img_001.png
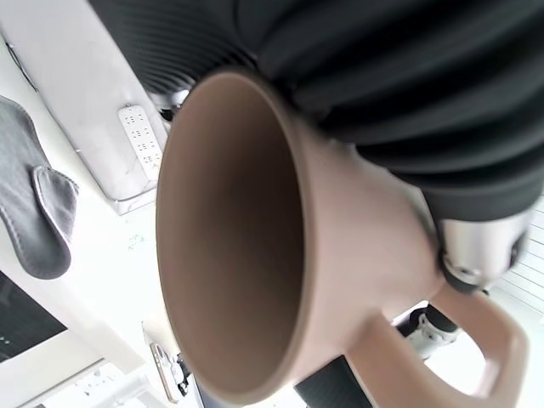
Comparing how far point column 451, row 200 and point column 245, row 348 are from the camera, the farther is point column 245, row 348.
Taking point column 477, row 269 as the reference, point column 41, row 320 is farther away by 29 centimeters.
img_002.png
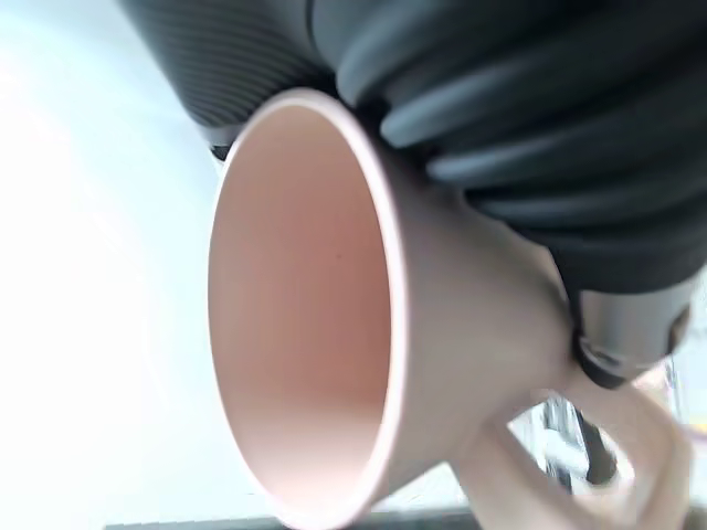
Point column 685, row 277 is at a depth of 6 centimeters.
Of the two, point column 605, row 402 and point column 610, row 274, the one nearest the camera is point column 610, row 274.
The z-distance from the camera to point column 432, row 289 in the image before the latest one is 9 centimeters.
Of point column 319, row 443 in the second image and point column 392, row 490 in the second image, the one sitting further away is point column 319, row 443 in the second image.
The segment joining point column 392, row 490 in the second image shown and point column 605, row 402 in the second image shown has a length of 7 centimeters.
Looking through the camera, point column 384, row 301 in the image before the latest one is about 7 centimeters away.
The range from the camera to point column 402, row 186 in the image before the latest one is 7 centimeters.
